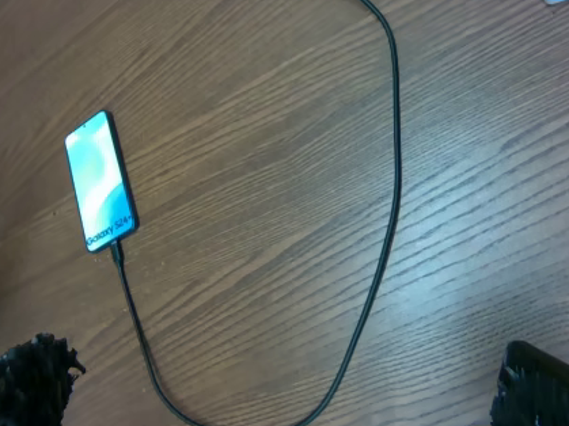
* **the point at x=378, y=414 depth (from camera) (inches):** 13.5
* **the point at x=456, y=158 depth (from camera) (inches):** 13.5
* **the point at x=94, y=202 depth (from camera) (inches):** 19.8
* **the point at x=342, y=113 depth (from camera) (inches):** 15.4
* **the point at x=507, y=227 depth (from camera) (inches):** 12.6
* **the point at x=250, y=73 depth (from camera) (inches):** 17.4
